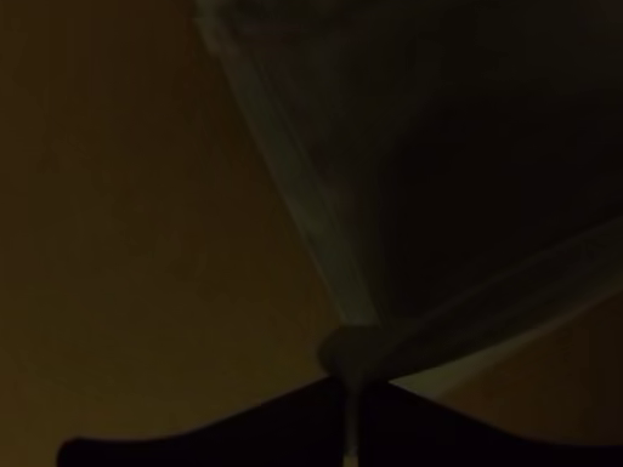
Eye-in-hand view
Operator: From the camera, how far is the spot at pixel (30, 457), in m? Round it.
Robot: approximately 0.19 m
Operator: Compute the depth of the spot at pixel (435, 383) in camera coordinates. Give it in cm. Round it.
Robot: approximately 15 cm
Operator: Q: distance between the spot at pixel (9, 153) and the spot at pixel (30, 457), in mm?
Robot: approximately 181 mm
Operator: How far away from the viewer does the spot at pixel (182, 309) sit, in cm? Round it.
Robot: approximately 18 cm
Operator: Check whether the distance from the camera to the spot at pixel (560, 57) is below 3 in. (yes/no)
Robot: no
